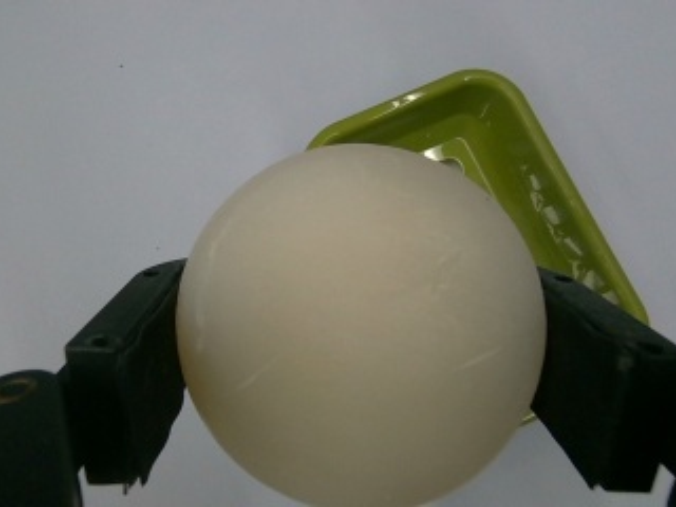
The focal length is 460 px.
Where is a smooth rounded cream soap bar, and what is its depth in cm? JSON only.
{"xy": [362, 326], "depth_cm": 7.4}
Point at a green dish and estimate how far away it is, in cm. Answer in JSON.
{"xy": [461, 121], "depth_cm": 19.6}
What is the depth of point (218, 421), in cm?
8.1
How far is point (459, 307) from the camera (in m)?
0.07
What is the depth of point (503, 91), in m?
0.18
